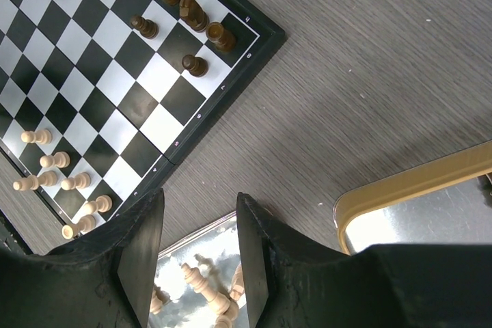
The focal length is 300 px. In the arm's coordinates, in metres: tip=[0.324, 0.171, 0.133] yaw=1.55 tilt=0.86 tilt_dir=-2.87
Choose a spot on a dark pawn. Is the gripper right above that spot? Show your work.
Dark pawn: at (195, 64)
Where the gripper would land: (242, 175)
Offset right in the picture ≈ -0.033 m
Offset up in the picture ≈ 0.090 m
Picture right, in the arm's axes = (cos(yaw), sin(yaw)) = (cos(1.55), sin(1.55)) = (0.021, 1.000)
Picture up, in the arm's axes = (-sin(yaw), cos(yaw)) = (-1.000, 0.021)
Move = offset right · picture right + offset up · picture up = -0.033 · (0.021, 1.000) + 0.090 · (-1.000, 0.021) = (-0.091, -0.031) m
Goal = tip + move = (0.324, 0.171) + (-0.091, -0.031) = (0.233, 0.140) m
Length of the move = √((-0.091)² + (-0.031)²) = 0.096 m
Lined up (within 0.02 m)? 0.096 ≥ 0.02, so no
